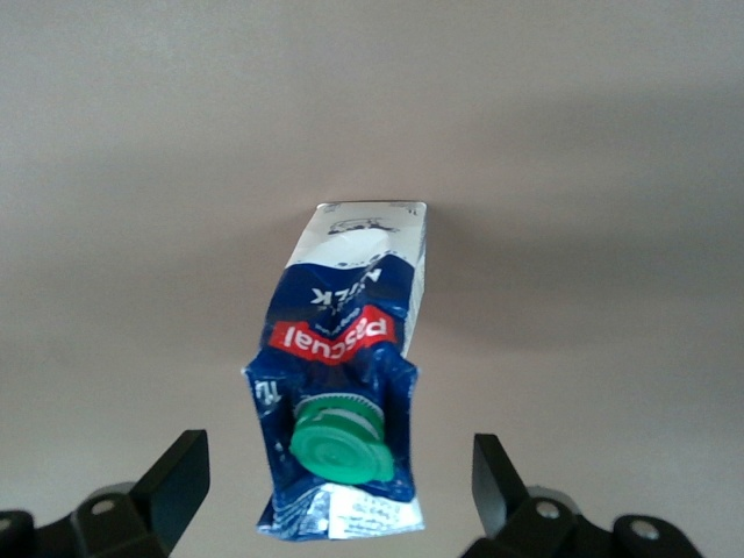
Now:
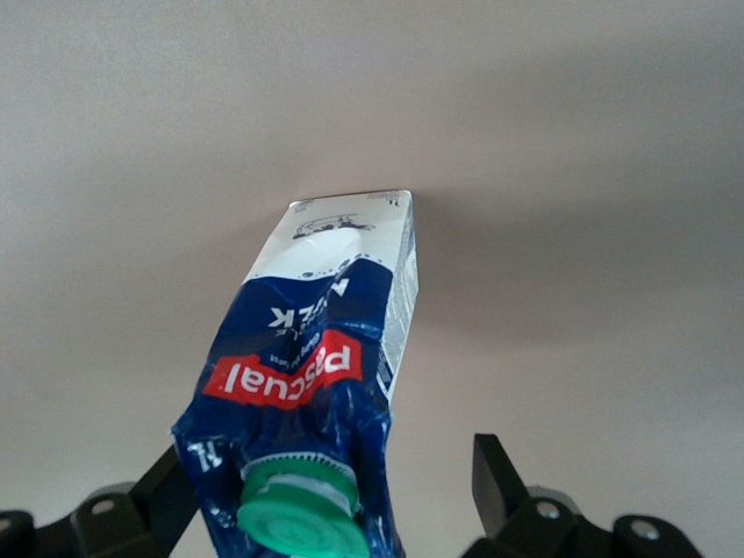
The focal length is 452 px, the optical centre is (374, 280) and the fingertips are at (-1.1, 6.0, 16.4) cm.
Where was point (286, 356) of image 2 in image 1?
[327, 326]
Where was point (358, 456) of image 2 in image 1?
[388, 401]
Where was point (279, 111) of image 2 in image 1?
[318, 123]
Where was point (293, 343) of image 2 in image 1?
[332, 317]
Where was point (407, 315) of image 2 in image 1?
[415, 311]
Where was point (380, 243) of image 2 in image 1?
[404, 244]
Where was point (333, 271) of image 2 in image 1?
[364, 263]
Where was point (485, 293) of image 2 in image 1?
[483, 300]
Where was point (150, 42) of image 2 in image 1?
[212, 54]
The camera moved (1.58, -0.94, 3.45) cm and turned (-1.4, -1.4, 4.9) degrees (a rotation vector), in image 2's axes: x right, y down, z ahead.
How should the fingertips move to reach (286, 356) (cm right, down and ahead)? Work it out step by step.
Same point in image 1: (327, 326)
Lens distortion: small
With the camera's turn undone = (327, 326) rotated by (1.4, 1.4, -4.9) degrees = (342, 318)
Disparity in x = 342 - 286 = 56 px
Pixels from centre = 342 - 374 = -32 px
Depth = (focal length * move right - pixels from centre * move ahead) / disparity = (452 * 1.58 - (-32) * 3.45) / 56 = (714.16 - (-110.4)) / 56 = 824.56 / 56 = 14.7 cm
Right of the camera = (x - centre x) * depth / focal length = (286 - 374) * 14.7 / 452 = -2.9 cm
Down from the camera = (y - centre y) * depth / focal length = (356 - 280) * 14.7 / 452 = 2.5 cm
Offset = (right, down, depth) - fingertips = (-2.9, 2.5, 14.7) - (-1.1, 6.0, 16.4) = (-1.8, -3.5, -1.7) cm
If I closed now, would that point be between the fingertips? no
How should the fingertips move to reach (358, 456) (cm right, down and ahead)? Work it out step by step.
Same point in image 1: (388, 401)
Lens distortion: small
With the camera's turn undone = (388, 401) rotated by (1.4, 1.4, -4.9) degrees = (409, 387)
Disparity in y = 387 - 456 = -69 px
Pixels from centre = 387 - 280 = 107 px
Depth = (focal length * move down - pixels from centre * move ahead) / disparity = (452 * (-0.94) - 107 * 3.45) / (-69) = (-424.88 - 369.15) / (-69) = -794.03 / (-69) = 11.5 cm
Right of the camera = (x - centre x) * depth / focal length = (358 - 374) * 11.5 / 452 = -0.4 cm
Down from the camera = (y - centre y) * depth / focal length = (456 - 280) * 11.5 / 452 = 4.5 cm
Offset = (right, down, depth) - fingertips = (-0.4, 4.5, 11.5) - (-1.1, 6.0, 16.4) = (0.7, -1.5, -4.9) cm
If I closed now, would that point be between the fingertips? no
